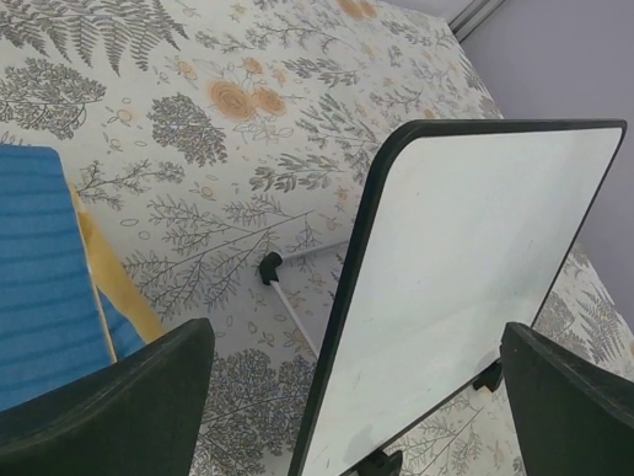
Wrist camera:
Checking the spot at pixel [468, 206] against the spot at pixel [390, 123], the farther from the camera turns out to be the spot at pixel [390, 123].
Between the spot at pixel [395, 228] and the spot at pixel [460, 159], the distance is 4 centimetres.
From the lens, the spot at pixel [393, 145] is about 19 centimetres away.
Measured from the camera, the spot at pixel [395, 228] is 21 centimetres away.
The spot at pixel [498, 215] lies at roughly 28 centimetres from the camera.
